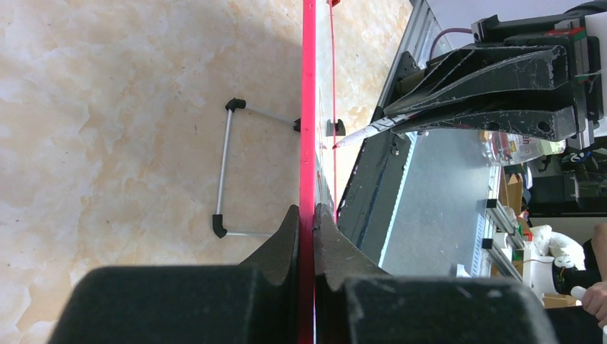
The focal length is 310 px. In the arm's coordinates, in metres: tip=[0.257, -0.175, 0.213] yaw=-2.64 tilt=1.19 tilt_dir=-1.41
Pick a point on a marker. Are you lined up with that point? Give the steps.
Marker: pixel (384, 123)
Going straight down, the gripper lands at: (178, 223)
Gap right in the image ≈ 0.113 m
Gap up in the image ≈ 0.082 m
Image right, in the arm's axes = (cos(yaw), sin(yaw)) = (cos(-2.64), sin(-2.64)) = (-0.877, -0.481)
Image up, in the arm's axes = (-sin(yaw), cos(yaw)) = (0.481, -0.877)
Move = gap right * image right + gap up * image up = 0.113 * (-0.877, -0.481) + 0.082 * (0.481, -0.877) = (-0.060, -0.126) m
New position = tip + move = (0.257, -0.175) + (-0.060, -0.126) = (0.197, -0.301) m
Length of the move = sqrt((-0.060)^2 + (-0.126)^2) = 0.140 m
Lined up (within 0.02 m)? 0.140 >= 0.02, so no
